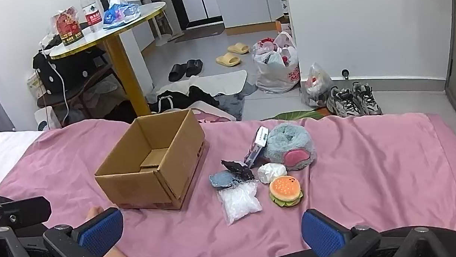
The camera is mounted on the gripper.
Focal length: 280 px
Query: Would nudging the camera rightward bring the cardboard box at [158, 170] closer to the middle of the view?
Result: no
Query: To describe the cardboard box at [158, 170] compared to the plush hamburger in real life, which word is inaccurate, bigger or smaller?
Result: smaller
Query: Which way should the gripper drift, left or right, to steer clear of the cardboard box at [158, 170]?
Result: right
